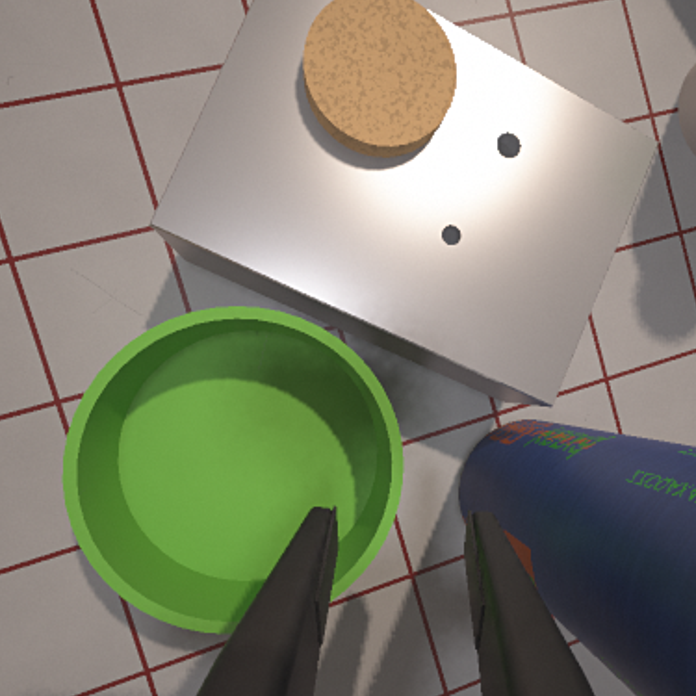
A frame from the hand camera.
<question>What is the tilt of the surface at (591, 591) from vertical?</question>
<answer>0 deg.</answer>
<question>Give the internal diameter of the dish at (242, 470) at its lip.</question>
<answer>0.084 metres.</answer>
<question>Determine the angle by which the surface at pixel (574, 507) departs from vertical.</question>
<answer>0 deg.</answer>
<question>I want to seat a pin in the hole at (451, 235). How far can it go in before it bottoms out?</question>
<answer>0.012 metres.</answer>
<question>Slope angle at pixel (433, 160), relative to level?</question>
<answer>0 deg.</answer>
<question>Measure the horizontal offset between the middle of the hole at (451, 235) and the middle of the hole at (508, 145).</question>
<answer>0.032 metres.</answer>
